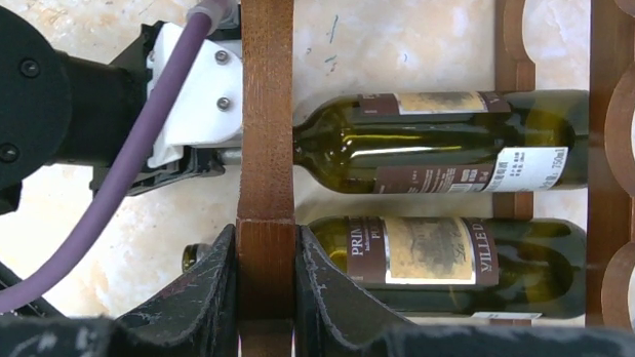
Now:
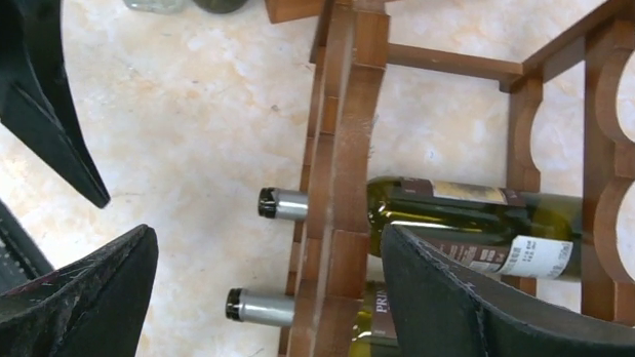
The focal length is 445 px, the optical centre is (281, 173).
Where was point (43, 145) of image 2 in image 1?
moved
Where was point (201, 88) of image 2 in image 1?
[117, 10]
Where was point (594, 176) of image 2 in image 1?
[605, 65]
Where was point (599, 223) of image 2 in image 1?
[611, 123]
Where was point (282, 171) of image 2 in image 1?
hidden
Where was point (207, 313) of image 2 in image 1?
[167, 272]
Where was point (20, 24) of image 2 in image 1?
moved
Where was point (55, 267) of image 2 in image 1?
out of view
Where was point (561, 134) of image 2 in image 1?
[558, 14]
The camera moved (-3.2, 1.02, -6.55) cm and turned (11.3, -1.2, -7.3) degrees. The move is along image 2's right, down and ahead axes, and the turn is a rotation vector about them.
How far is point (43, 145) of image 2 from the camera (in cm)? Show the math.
Match in image 1: it moved, so can't triangulate
Depth by eye ≈ 21.5 cm
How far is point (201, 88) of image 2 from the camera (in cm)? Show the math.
Match in image 1: (117, 10)
Lens distortion: small
Without the rotation = (117, 10) rotated by (-11.3, 1.2, 7.3) degrees = (151, 87)
Parallax in x = 151 - 201 = -50 px
Pixels from centre = 151 - 281 = -130 px
Depth = (focal length · move right - pixels from centre · move ahead) / parallax = (445 · (-3.2) - (-130) · (-6.55)) / (-50) = (-1424 - 851.5) / (-50) = -2275.5 / (-50) = 45.5 cm
